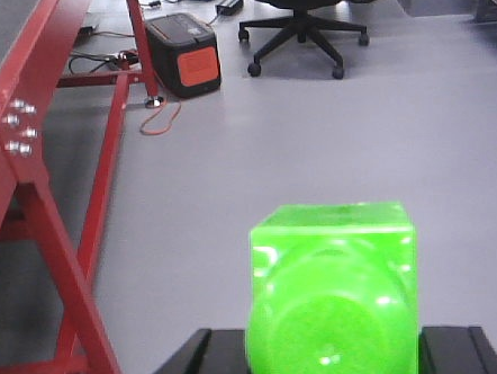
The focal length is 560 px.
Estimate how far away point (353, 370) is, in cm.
8.6
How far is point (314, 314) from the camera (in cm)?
8.6
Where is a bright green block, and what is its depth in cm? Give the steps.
Position in the image: (332, 337)
Edge pixels: (247, 352), (416, 352)
Apparent span = 416 - 247 = 169 px
Actual span ≈ 2.8 cm
Distance = focal length × actual span / apparent span = 560 × 2.8 / 169 = 9.3 cm
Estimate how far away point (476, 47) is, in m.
2.757
